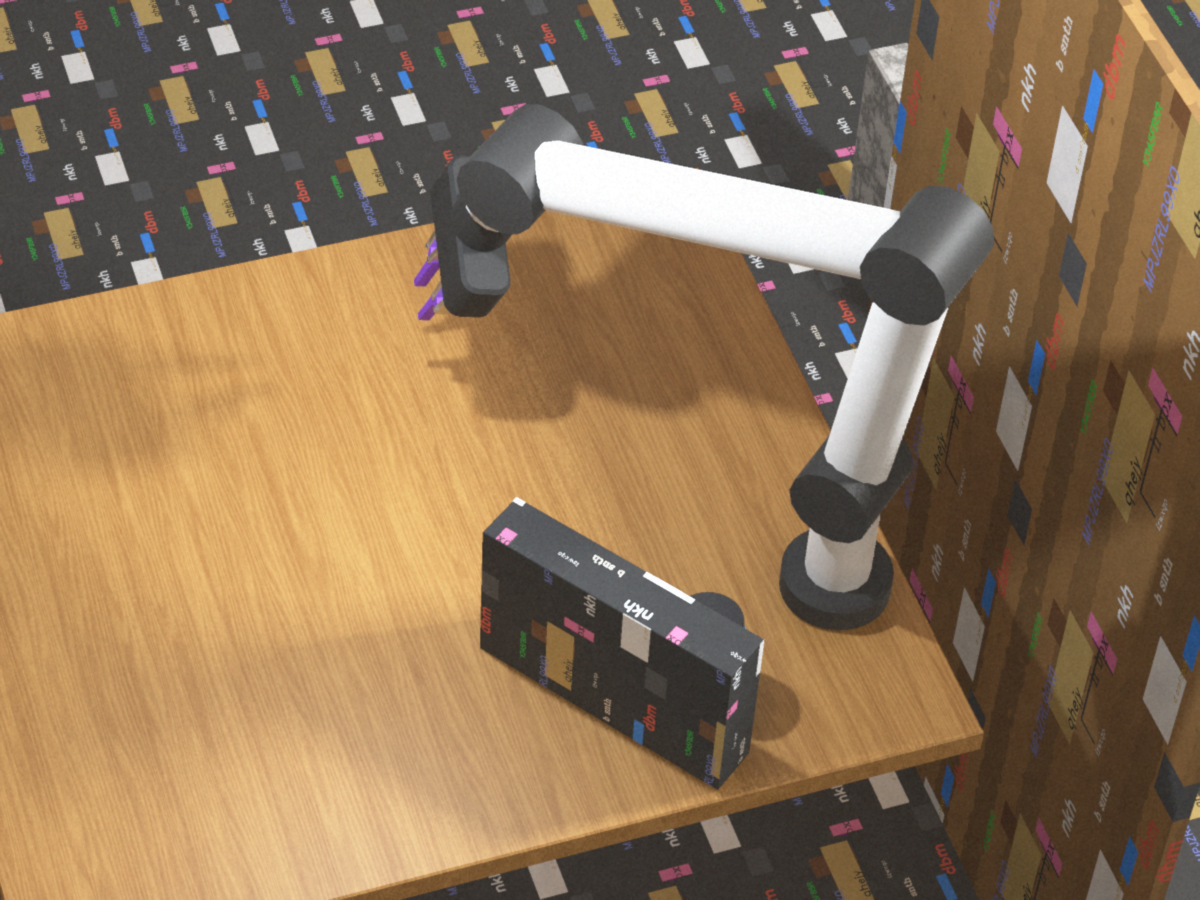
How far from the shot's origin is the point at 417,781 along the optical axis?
10.052 feet

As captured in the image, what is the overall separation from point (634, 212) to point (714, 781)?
545mm

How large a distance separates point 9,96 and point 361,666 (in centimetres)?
198.9

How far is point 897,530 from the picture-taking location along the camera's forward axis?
13.129 feet

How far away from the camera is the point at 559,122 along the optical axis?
9.944 ft

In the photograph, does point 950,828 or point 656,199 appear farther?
point 950,828

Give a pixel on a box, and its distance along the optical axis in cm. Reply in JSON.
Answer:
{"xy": [619, 642], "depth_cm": 301.2}

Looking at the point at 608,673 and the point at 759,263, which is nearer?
the point at 608,673

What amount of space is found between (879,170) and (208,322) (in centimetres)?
146.6

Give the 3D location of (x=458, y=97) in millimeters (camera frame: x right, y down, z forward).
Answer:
(-214, -533, 4915)

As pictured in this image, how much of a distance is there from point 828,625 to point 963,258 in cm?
51.3

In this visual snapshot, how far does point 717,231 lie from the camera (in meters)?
2.917

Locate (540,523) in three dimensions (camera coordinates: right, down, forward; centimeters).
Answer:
(-5.6, 6.9, 304.4)

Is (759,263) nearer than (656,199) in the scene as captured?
No

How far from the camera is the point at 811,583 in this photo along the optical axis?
3196mm

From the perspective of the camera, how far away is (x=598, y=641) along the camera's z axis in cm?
303.3

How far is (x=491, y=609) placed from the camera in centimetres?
311.1

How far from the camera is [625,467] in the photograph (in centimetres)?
333.0
